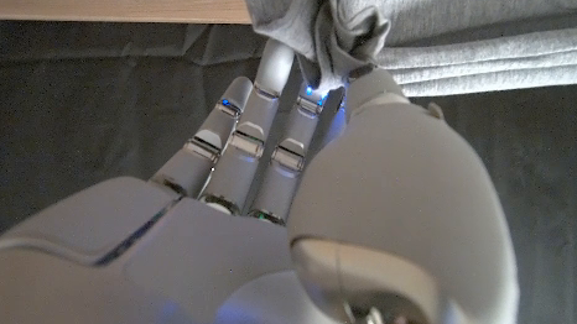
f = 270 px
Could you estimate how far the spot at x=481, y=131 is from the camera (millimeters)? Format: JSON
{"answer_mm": 569}

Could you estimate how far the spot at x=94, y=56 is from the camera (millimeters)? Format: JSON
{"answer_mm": 406}

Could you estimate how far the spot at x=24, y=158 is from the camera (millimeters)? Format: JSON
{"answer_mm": 401}

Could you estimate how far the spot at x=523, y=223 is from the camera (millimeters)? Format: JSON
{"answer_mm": 603}

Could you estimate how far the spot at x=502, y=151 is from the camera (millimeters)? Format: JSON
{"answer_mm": 583}

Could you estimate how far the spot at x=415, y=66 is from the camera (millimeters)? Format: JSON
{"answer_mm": 135}

